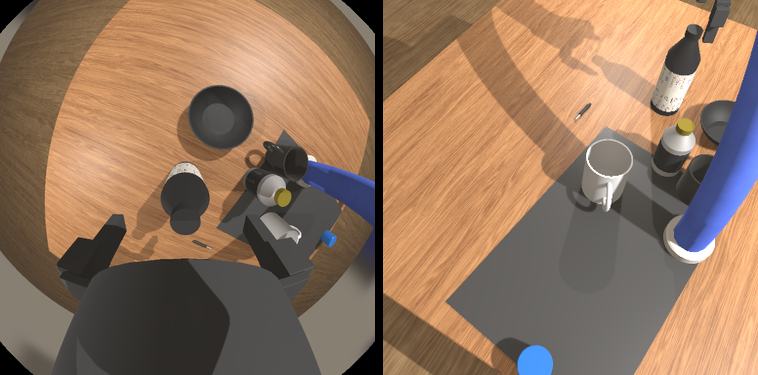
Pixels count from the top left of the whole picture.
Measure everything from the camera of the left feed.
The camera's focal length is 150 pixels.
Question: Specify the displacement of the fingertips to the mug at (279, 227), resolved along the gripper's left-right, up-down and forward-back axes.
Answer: 21.9cm right, 11.6cm down and 13.7cm forward.

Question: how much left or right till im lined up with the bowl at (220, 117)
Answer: Something like 7.7cm right.

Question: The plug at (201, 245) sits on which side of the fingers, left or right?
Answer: Should be right.

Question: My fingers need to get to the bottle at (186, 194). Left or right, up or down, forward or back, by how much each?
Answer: Move the gripper 0.2cm right, 0.7cm up and 5.0cm forward.

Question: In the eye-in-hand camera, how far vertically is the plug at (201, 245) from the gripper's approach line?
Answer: 20.3cm down in the wrist view.

